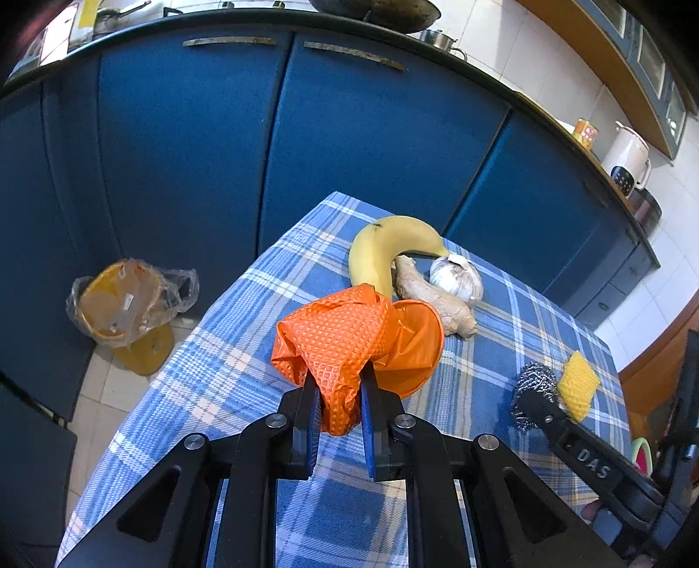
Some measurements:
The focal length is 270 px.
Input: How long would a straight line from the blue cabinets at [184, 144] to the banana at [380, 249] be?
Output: Roughly 16.0 in.
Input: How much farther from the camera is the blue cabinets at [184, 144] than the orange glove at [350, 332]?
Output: The blue cabinets at [184, 144] is farther by 9.4 in.
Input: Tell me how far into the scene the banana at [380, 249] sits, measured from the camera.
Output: Its depth is about 8.4 in.
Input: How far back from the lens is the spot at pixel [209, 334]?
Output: 6.1 in, roughly.
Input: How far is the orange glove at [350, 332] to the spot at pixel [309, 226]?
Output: Just about 6.9 in.
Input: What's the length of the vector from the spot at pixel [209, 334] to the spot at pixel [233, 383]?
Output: About 1.4 in, straight-line.
